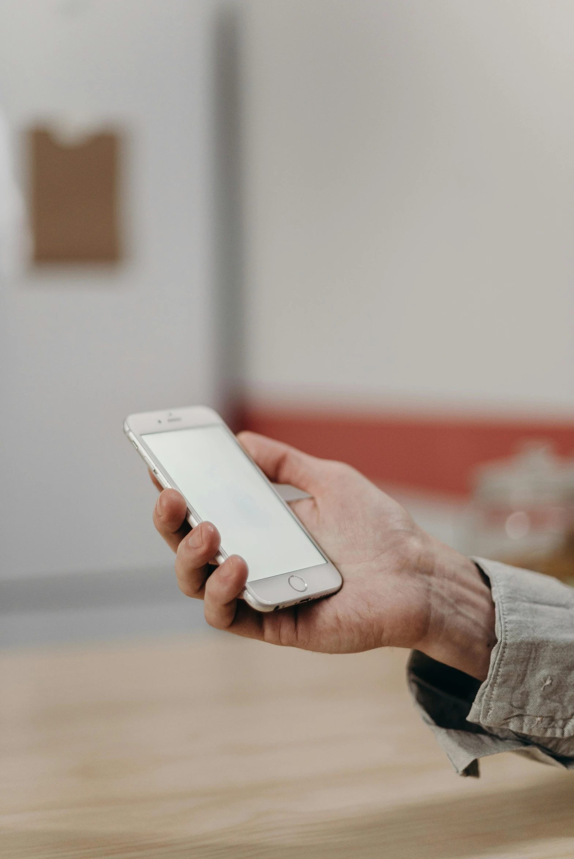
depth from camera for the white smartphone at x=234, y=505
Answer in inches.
21.8
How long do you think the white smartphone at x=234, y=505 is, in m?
0.126
